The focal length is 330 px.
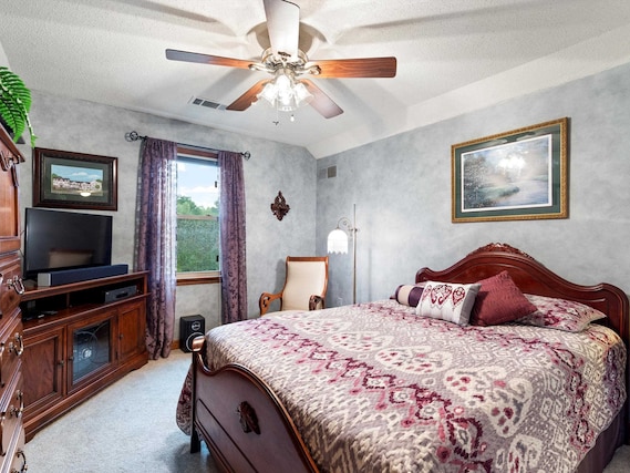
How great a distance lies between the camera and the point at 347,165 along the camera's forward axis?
4.50 meters

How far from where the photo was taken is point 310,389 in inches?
51.7

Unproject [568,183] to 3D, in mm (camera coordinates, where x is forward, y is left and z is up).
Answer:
(2500, -1950, 408)

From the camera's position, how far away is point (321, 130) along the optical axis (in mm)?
4234

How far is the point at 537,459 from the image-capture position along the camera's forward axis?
1262mm

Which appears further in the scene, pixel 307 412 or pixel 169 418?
pixel 169 418

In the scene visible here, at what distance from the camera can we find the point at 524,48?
7.70ft

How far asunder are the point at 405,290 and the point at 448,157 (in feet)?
4.64

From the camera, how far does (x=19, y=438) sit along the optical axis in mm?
1303

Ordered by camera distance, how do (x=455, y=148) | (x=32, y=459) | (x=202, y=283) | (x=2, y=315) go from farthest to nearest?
(x=202, y=283) → (x=455, y=148) → (x=32, y=459) → (x=2, y=315)

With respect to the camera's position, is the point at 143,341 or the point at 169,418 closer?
the point at 169,418

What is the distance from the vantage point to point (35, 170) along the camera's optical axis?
3.14 metres

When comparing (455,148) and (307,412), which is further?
(455,148)

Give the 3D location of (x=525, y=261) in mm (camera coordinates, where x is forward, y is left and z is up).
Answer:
(2675, -1728, -210)

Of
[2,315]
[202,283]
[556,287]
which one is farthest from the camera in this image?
[202,283]

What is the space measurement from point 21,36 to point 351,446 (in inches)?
125

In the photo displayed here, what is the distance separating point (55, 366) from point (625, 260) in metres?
4.13

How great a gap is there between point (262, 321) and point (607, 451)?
227 centimetres

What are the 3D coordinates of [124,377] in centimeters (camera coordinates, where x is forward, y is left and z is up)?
(318, 183, -135)

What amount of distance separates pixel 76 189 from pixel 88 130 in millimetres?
634

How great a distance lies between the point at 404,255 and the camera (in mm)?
3695

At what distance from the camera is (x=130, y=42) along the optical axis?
2346 mm

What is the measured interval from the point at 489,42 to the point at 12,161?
9.22 feet
